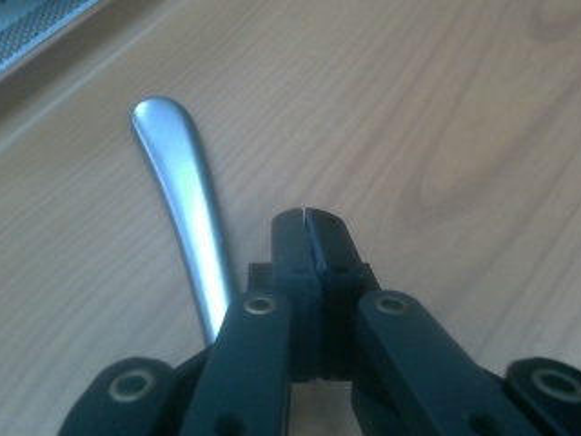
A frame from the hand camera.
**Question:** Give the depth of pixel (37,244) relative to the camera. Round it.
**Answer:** ~10 centimetres

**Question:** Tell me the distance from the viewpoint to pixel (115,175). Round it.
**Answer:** ~11 centimetres

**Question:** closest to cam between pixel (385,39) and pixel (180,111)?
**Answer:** pixel (180,111)

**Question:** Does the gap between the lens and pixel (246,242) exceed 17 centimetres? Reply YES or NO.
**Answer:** NO

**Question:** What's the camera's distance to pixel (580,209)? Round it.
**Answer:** ~13 centimetres

